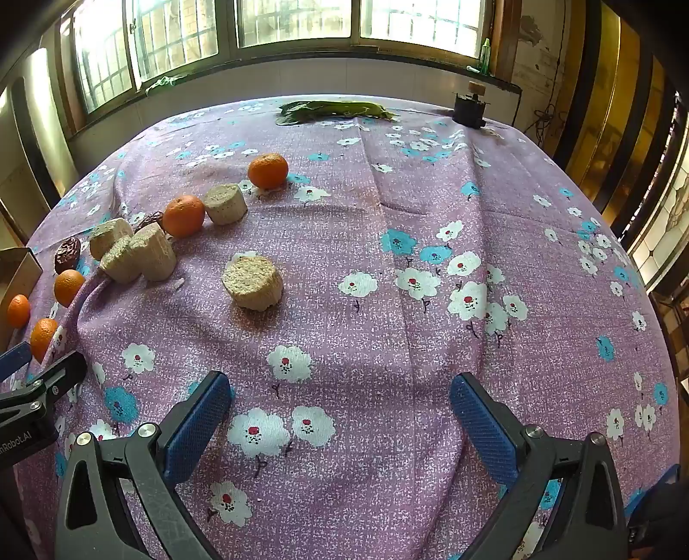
What's the camera depth reading for the beige chunk at column 252, row 281?
A) 25.6 centimeters
B) 52.0 centimeters
C) 12.6 centimeters
Answer: C)
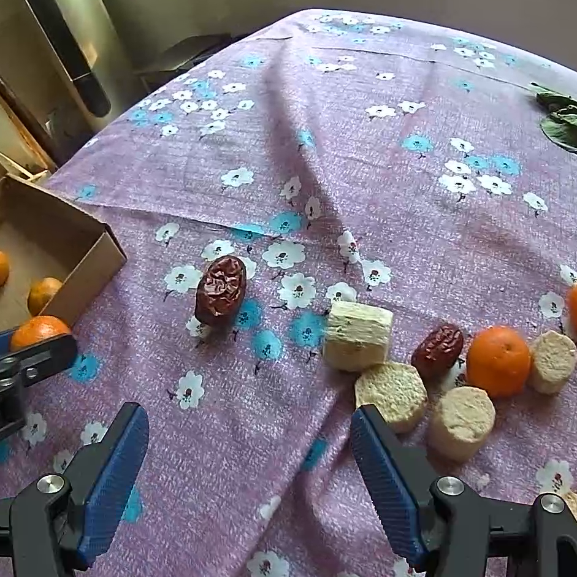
What's the camera depth reading for the dark date at column 221, row 292?
A) 43.8 centimeters
B) 9.8 centimeters
C) 20.8 centimeters
D) 92.6 centimeters
Answer: C)
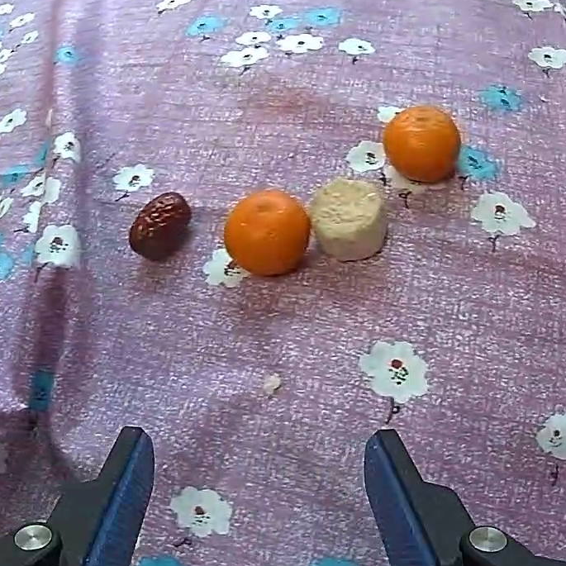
What's the camera depth reading for the mandarin at column 265, row 235?
A) 136.8 centimeters
B) 19.0 centimeters
C) 70.8 centimeters
D) 36.7 centimeters
Answer: B)
